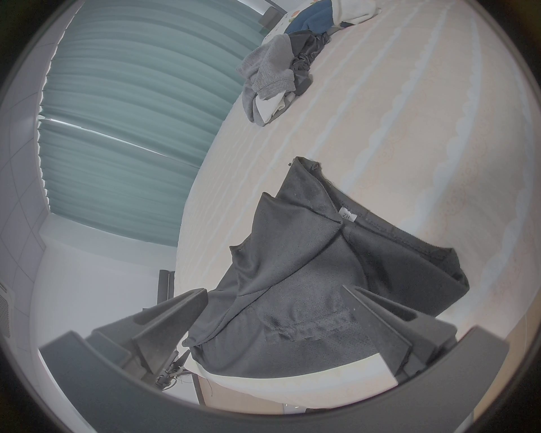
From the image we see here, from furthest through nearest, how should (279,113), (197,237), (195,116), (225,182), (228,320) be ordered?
(195,116), (197,237), (225,182), (279,113), (228,320)

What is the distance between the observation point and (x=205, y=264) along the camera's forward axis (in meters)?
0.420

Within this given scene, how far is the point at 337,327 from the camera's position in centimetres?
10.0

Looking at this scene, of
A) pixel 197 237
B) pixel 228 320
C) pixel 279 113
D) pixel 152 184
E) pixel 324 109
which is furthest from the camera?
pixel 152 184

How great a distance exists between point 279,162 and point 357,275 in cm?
20.8

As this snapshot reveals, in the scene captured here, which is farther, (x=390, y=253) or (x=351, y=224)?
(x=351, y=224)

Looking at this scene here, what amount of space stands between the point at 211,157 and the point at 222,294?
2.845 ft

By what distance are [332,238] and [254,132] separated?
0.376 metres

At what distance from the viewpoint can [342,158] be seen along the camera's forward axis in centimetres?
15.1

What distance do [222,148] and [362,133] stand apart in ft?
2.204

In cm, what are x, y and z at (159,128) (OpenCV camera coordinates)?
(-109.6, -87.3, 109.5)

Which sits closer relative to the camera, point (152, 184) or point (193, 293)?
point (193, 293)

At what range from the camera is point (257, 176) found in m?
0.293

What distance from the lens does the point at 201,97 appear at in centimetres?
104.5

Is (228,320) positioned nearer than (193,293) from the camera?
No

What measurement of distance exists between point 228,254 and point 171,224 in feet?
7.275

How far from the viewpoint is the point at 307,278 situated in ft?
0.454

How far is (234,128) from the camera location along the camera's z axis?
0.605 m

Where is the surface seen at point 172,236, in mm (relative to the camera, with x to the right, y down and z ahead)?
(-1645, 327, 2164)

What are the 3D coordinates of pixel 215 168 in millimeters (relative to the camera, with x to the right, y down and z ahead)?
(-254, -224, 644)

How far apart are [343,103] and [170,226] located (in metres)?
2.517

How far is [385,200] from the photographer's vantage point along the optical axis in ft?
0.353

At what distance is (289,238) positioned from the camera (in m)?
0.160
